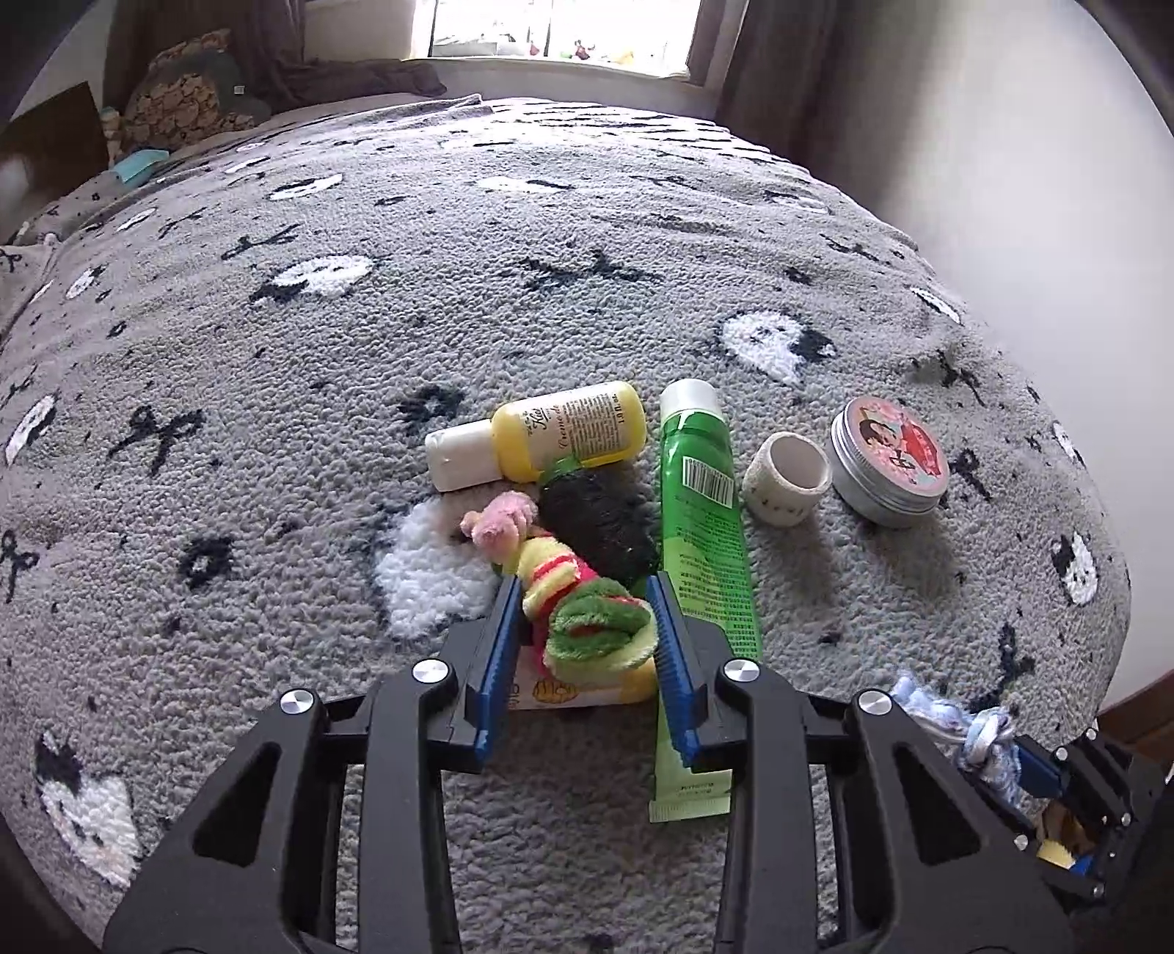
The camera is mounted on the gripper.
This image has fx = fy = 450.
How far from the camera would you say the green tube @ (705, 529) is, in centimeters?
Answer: 15.4 cm
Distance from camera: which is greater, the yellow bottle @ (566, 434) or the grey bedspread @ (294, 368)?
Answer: the grey bedspread
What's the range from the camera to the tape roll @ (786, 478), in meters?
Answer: 0.175 m
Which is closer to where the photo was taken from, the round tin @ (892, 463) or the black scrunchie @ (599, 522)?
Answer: the black scrunchie
